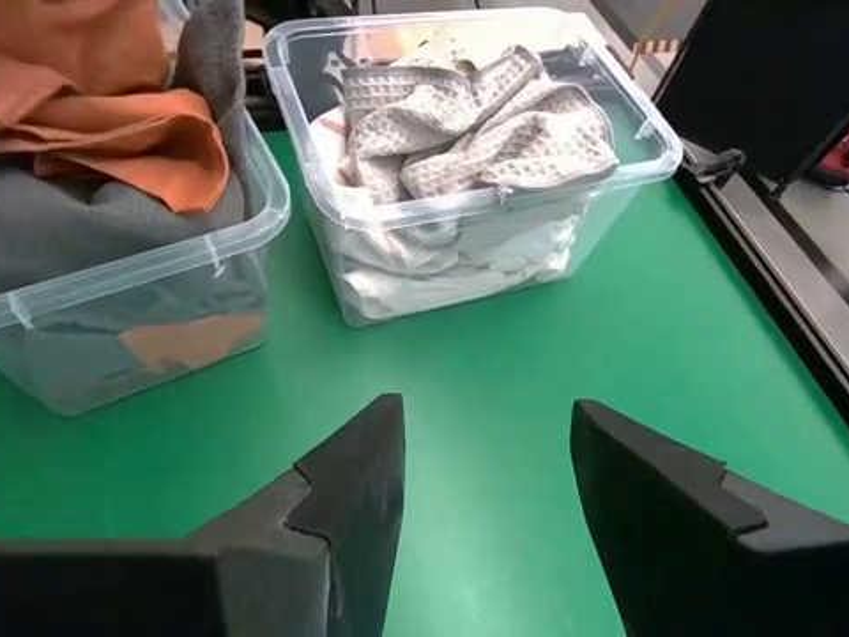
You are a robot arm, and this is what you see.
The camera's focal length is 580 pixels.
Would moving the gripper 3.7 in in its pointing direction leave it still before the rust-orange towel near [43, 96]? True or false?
true
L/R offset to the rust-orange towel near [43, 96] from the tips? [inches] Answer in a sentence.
The left-right offset of the rust-orange towel near [43, 96] with respect to the end effector is 8.1 in left.
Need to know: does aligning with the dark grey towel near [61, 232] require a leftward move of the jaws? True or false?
true
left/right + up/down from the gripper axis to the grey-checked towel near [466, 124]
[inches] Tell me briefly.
You'd move 0.3 in right and 1.7 in up.
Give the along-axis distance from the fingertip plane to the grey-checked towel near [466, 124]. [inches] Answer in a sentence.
For the fingertips to be even with the grey-checked towel near [466, 124], the arm must advance 12.3 in.
